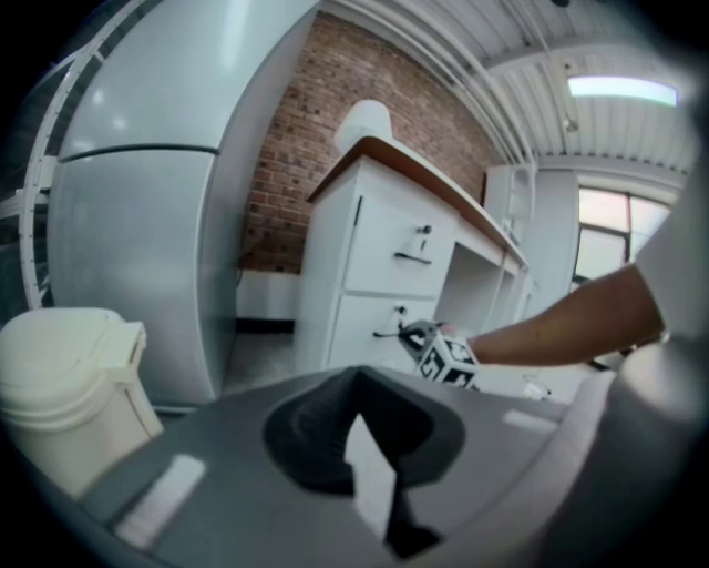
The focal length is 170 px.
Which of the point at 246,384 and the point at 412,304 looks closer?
the point at 412,304

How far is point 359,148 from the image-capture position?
24.4cm

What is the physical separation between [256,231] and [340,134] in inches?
23.38

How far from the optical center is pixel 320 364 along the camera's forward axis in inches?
14.06

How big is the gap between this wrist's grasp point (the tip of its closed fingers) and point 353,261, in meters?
0.21

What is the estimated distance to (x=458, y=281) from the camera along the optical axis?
34.41 inches

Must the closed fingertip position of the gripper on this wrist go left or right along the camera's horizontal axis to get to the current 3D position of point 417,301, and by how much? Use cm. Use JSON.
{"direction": "right", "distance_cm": 14.9}

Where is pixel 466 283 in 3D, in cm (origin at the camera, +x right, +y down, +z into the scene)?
(60.6, -0.2, 82.7)

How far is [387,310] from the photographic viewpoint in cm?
38.1

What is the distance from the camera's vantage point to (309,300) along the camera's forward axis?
50.4cm

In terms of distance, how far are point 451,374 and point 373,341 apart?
0.21m

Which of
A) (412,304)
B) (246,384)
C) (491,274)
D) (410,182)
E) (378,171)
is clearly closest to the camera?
(378,171)

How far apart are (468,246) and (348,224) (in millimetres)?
438

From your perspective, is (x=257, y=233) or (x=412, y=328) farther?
(x=257, y=233)

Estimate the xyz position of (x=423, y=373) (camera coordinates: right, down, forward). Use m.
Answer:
(0.108, 0.146, 0.243)

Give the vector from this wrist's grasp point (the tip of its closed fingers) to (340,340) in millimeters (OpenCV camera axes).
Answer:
(-43, 67, 236)

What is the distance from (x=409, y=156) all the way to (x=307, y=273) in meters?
0.46

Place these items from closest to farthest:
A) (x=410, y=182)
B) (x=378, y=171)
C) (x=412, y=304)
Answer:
1. (x=378, y=171)
2. (x=410, y=182)
3. (x=412, y=304)

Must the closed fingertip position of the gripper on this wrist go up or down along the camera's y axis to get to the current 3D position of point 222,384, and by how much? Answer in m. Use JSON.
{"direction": "down", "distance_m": 0.282}

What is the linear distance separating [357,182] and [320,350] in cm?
35.4

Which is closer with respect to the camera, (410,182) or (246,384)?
(410,182)

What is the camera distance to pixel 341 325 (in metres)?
0.34

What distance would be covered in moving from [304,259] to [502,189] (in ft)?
6.86

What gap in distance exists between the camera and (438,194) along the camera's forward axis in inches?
13.80

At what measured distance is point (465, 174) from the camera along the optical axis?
4.367 feet

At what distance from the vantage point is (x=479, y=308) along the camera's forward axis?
2.490 feet

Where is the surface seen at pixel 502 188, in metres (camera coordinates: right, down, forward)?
(1.552, -1.024, 1.304)
